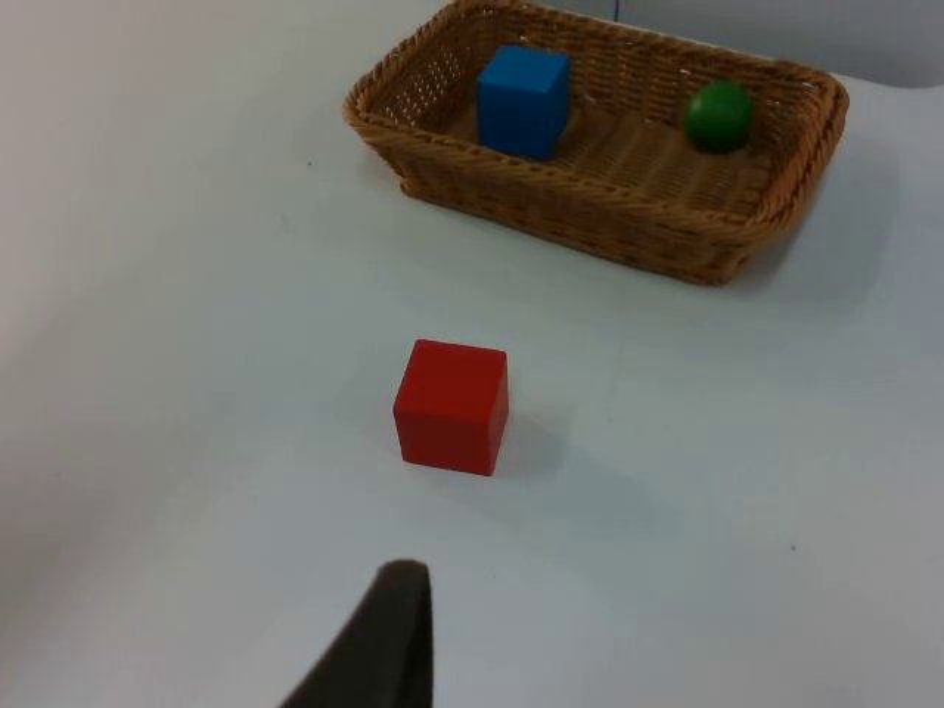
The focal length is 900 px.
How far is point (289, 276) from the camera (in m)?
0.58
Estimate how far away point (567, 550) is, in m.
0.44
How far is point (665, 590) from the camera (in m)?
0.43
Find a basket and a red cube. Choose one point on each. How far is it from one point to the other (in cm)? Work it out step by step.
Basket: at (590, 221), depth: about 55.2 cm
Red cube: at (453, 406), depth: about 44.1 cm
Difference in the image plane: about 13.7 cm
Depth difference = 55.2 - 44.1 = 11.1 cm
Total distance = sqrt(difference in the image plane^2 + depth difference^2) = sqrt(13.7^2 + 11.1^2) = 17.6 cm
